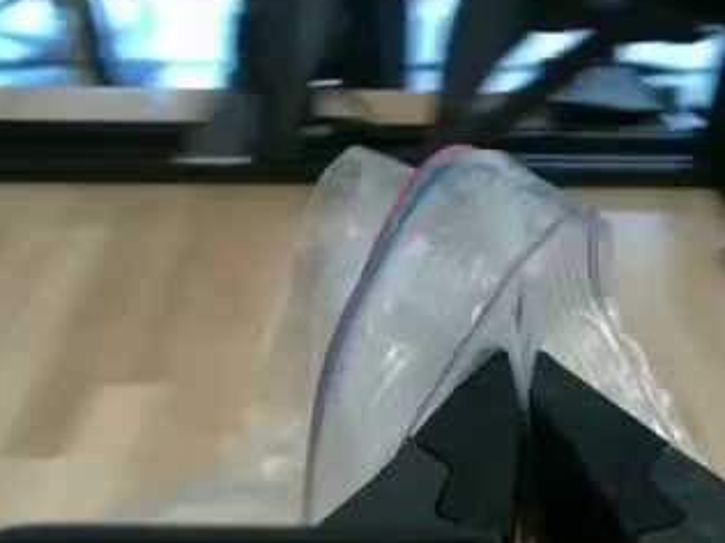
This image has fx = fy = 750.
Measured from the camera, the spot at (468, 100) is 138 millimeters away.
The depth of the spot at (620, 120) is 689 millimeters.
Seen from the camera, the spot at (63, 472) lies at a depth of 416 millimeters.
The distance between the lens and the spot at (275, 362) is 473 millimeters.
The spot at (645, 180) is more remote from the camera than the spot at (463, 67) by 486 millimeters.
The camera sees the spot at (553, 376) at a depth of 91 millimeters.
